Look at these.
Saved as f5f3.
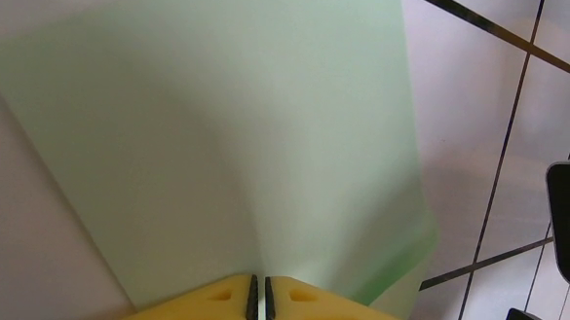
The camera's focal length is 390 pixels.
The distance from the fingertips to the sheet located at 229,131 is 41 mm.
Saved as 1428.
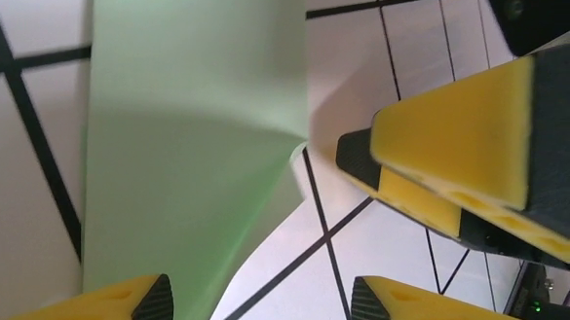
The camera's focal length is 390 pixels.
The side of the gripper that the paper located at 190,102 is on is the left.
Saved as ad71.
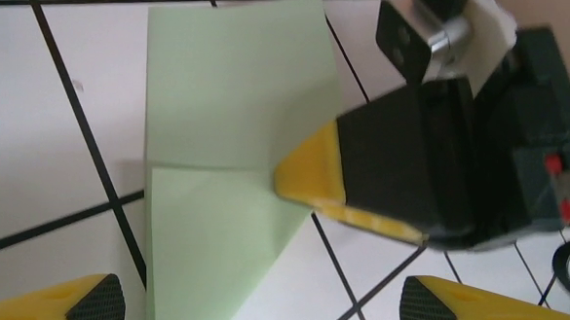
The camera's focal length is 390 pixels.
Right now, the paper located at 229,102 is 138 mm from the gripper tips.
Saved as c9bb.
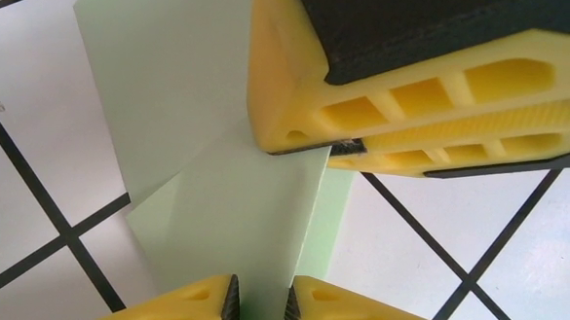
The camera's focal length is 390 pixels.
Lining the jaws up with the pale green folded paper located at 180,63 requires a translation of 32 mm left and 36 mm up.
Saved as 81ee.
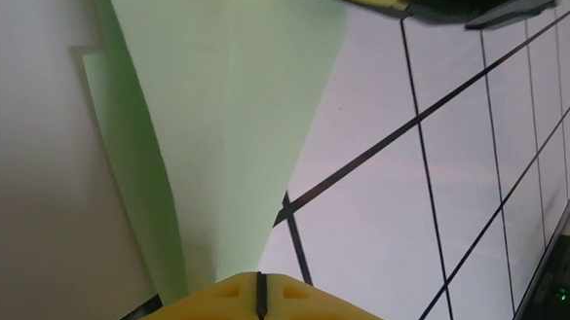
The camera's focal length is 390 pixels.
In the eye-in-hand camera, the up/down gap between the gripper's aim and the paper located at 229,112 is 31 mm up.
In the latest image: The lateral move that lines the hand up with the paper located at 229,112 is 10 mm left.
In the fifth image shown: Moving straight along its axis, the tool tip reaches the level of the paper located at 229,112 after 41 mm.
